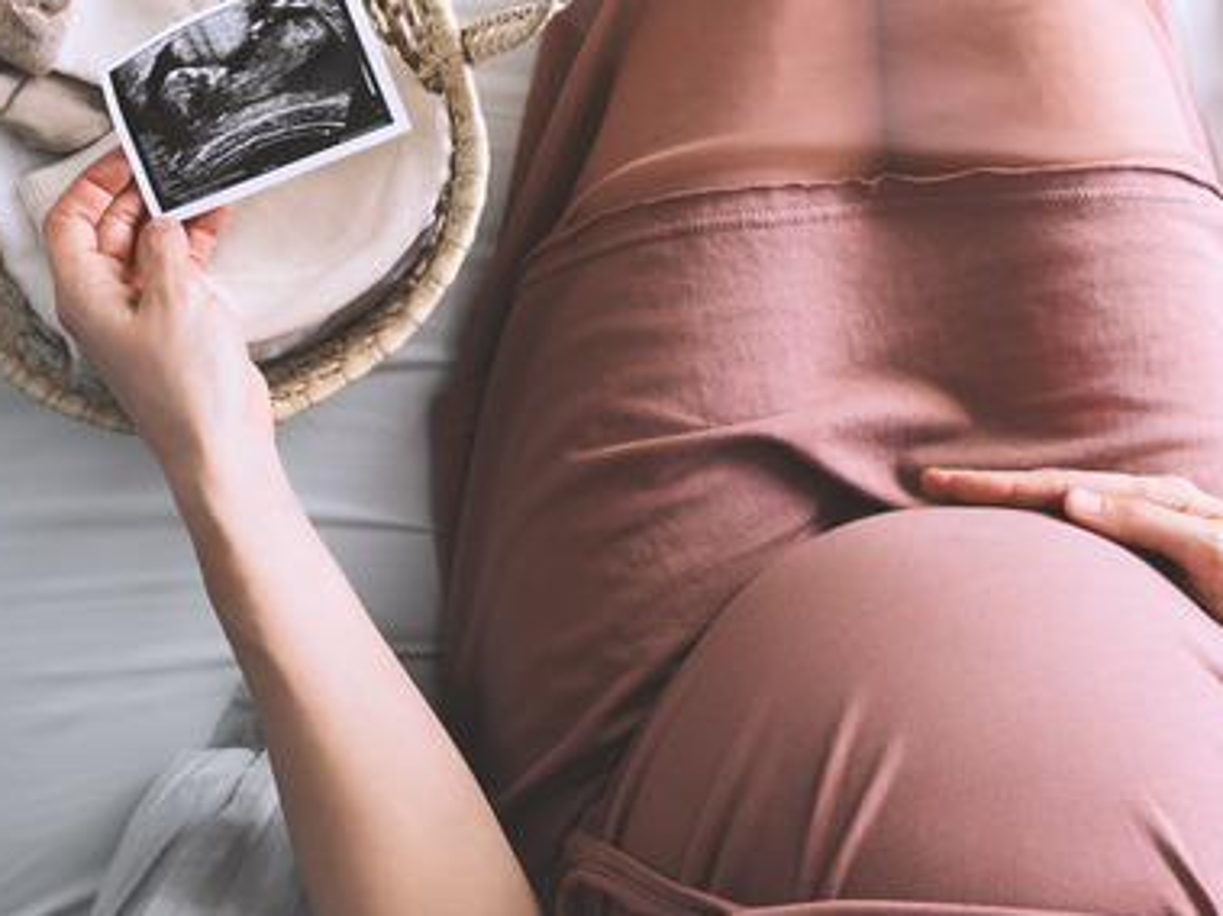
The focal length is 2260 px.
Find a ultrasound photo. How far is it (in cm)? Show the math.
Location: (253, 91)
Edge pixels: (130, 149), (372, 37)
Apparent size = sqrt((372 - 130)^2 + (149 - 37)^2) = 267 px
Actual size ≈ 10.2 cm
Distance from the camera = focal length * actual size / apparent size = 2260 * 10.2 / 267 = 86.3 cm
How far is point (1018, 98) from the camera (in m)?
0.87
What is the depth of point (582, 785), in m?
0.83
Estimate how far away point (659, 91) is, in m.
0.88
